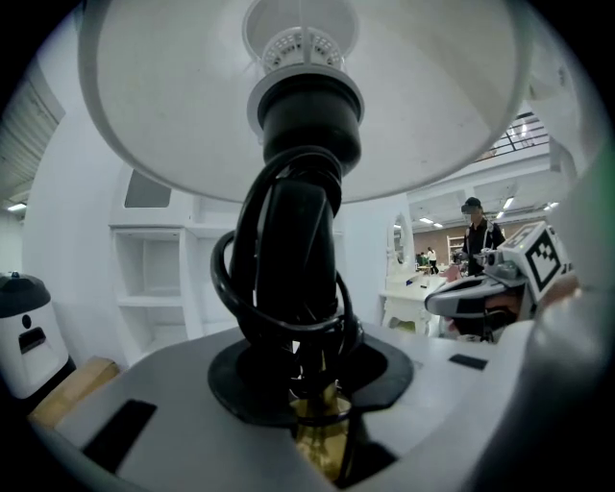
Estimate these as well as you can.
If I'm looking through this camera, how far away is pixel column 415, row 242?
The depth is 4.24 m.
Can you tell me which is farther away, pixel column 434, row 244 or pixel column 377, row 240?
The more distant is pixel column 434, row 244.
Looking at this photo, what's the depth of pixel column 366, row 274?
The depth is 1.22 m.
Does pixel column 203, row 262 appear closer to the camera than pixel column 173, row 231 in this picture? Answer yes or no.
no
